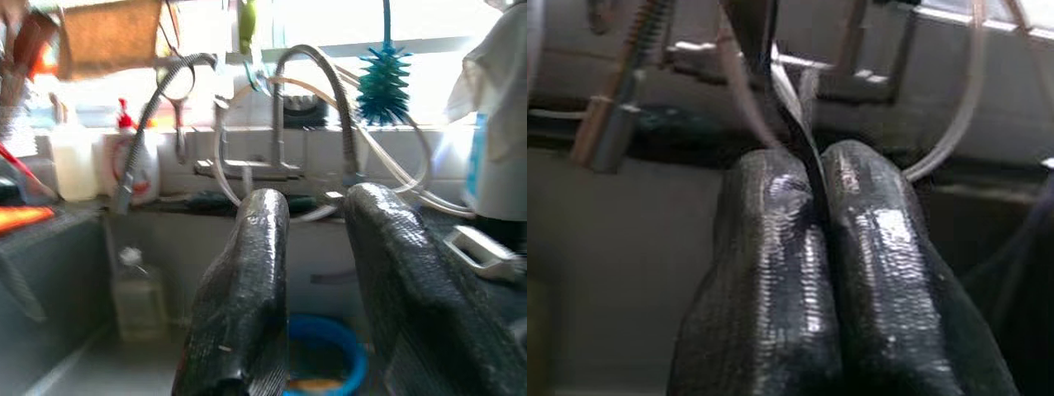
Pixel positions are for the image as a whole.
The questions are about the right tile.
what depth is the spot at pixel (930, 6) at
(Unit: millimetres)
496
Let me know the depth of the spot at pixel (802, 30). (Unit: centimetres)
47.7
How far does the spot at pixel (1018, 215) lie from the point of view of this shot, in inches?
20.5
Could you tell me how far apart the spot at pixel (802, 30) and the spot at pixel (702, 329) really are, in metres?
0.443
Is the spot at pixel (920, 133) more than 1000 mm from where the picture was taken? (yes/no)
no
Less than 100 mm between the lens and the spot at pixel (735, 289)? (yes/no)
yes
